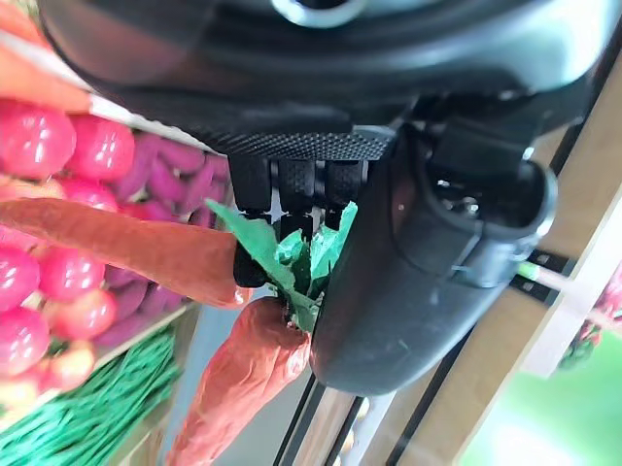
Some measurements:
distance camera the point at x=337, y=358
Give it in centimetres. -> roughly 8 centimetres
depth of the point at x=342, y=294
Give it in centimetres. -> roughly 7 centimetres
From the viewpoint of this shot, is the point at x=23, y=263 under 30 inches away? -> yes
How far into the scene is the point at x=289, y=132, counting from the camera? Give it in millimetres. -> roughly 60 millimetres
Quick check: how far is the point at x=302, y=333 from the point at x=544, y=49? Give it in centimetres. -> roughly 10 centimetres
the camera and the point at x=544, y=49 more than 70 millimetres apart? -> no
